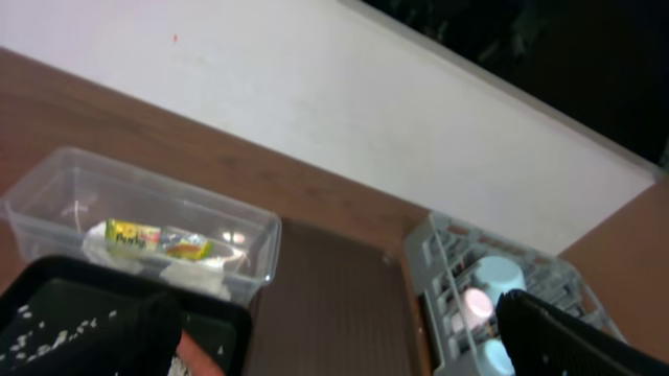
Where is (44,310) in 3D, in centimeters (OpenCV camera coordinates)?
(-34.7, 14.5, 39.9)

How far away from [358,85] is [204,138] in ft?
1.186

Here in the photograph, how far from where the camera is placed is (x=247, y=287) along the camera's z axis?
0.457 metres

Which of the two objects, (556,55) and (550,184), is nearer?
(556,55)

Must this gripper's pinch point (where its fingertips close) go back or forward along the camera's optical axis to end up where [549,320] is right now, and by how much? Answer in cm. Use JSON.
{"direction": "back", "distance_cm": 2.1}

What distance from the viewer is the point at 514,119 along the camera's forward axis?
2.629 feet

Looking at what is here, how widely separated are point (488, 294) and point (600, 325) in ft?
1.113

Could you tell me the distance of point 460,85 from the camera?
747mm

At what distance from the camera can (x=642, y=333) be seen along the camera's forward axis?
829 mm

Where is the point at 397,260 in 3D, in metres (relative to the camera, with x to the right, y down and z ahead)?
(0.133, 0.157, 0.742)

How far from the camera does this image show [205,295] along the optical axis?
0.468 m

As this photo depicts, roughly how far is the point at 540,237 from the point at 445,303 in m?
0.621

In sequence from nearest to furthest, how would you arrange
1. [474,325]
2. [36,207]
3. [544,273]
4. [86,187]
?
1. [36,207]
2. [86,187]
3. [474,325]
4. [544,273]

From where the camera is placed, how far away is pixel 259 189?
721 millimetres

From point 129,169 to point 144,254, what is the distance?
0.446 ft

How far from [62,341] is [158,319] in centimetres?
42.8

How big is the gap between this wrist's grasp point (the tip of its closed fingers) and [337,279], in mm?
560

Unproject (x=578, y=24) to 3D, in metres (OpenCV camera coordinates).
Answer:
(0.495, -0.336, 0.687)

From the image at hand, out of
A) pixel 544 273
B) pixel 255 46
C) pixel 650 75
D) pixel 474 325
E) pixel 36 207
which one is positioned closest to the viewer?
pixel 36 207

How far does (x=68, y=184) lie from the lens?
48.3 centimetres

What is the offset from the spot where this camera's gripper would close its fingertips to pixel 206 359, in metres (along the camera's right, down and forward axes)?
(-0.160, 0.178, 0.322)

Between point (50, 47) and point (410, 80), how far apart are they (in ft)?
2.443

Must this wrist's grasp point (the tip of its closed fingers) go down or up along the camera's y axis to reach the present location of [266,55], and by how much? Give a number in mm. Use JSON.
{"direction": "up", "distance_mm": 308}

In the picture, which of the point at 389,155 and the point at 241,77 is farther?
the point at 389,155

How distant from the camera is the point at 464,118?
79.7 cm

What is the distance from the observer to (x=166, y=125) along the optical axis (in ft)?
2.405

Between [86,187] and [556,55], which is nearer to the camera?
[86,187]
